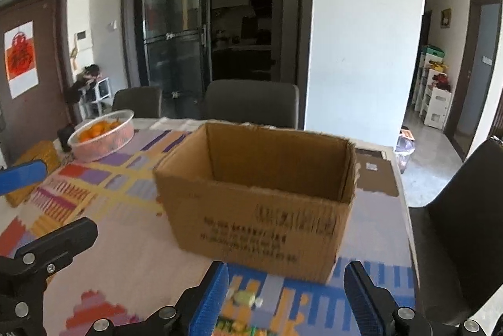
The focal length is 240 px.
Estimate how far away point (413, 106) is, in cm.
343.8
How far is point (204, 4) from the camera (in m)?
1.148
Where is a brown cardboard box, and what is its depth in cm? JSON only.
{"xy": [255, 197], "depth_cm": 23.1}
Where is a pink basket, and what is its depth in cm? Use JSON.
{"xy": [94, 149], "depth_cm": 53.5}
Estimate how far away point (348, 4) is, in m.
0.926
